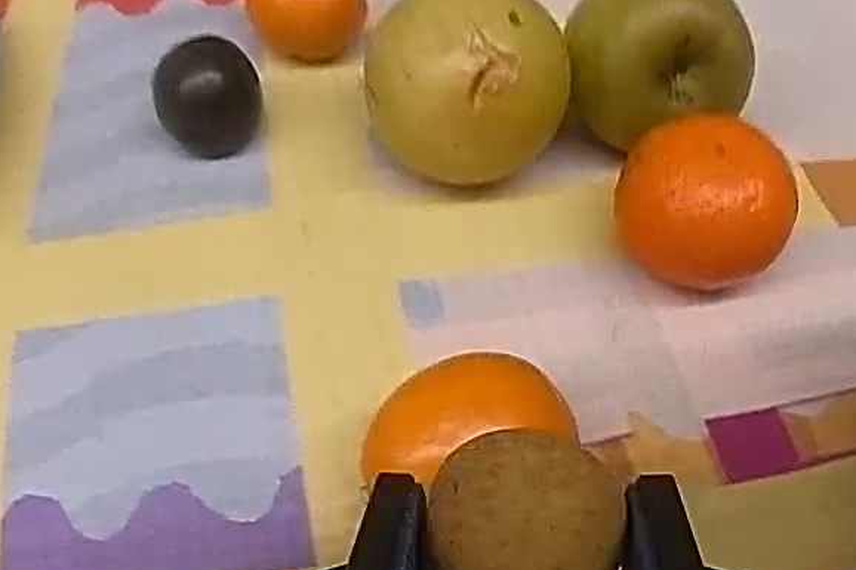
Query: Suppose the small brown fruit seen at column 520, row 510 stays put and the orange seen at column 701, row 190 is blown toward it. Would the orange seen at column 701, row 190 drift to the right in the photo?
Result: no
Query: Were the wrist camera rolled upside down about its lens axis, would the orange seen at column 701, row 190 show up to the right or left of the small brown fruit seen at column 520, row 510?
Result: left
Query: If a depth cutoff kept only the closer of the small brown fruit seen at column 520, row 510 and the orange seen at column 701, row 190, would the small brown fruit seen at column 520, row 510 be kept?
Result: yes
